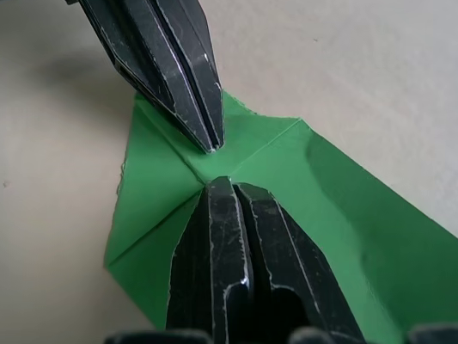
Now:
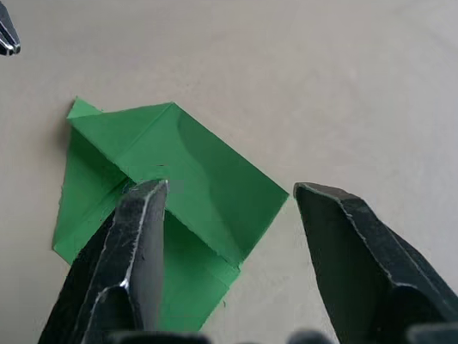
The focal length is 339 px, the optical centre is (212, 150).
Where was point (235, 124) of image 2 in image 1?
[384, 100]
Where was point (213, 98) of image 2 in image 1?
[347, 55]
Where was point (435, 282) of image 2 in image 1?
on the gripper
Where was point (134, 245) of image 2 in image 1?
on the gripper
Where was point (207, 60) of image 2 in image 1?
out of view
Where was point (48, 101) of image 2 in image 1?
hidden
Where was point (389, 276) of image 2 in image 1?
on the gripper
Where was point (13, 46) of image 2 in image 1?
moved
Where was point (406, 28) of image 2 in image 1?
out of view
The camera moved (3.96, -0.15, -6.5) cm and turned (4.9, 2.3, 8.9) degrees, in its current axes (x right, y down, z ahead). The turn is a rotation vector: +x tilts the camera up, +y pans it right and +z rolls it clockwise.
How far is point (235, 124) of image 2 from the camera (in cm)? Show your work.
In image 1: (384, 100)
Lens distortion: small
Corrected for the turn = (384, 100) rotated by (-4.9, -2.3, -8.9) degrees = (358, 106)
Disparity in x = 358 − 235 = 123 px
Pixels from centre = 358 − 212 = 146 px
Depth = (focal length × move right − pixels from centre × move ahead) / disparity = (339 × 3.96 − 146 × (-6.5)) / 123 = (1342.44 − (-949)) / 123 = 2291.44 / 123 = 18.6 cm
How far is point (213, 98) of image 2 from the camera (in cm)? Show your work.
In image 1: (347, 55)
Lens distortion: small
Corrected for the turn = (347, 55) rotated by (-4.9, -2.3, -8.9) degrees = (315, 69)
Disparity in x = 315 − 213 = 102 px
Pixels from centre = 315 − 212 = 103 px
Depth = (focal length × move right − pixels from centre × move ahead) / disparity = (339 × 3.96 − 103 × (-6.5)) / 102 = (1342.44 − (-669.5)) / 102 = 2011.94 / 102 = 19.7 cm
